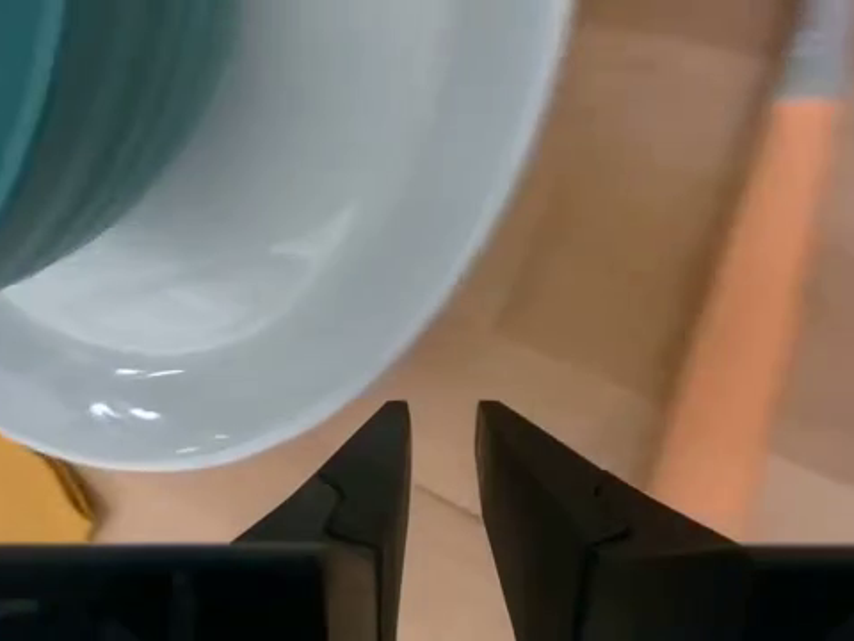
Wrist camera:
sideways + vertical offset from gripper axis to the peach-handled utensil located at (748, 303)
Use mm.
right: 62 millimetres and up: 19 millimetres

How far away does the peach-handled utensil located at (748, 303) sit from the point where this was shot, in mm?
117 millimetres

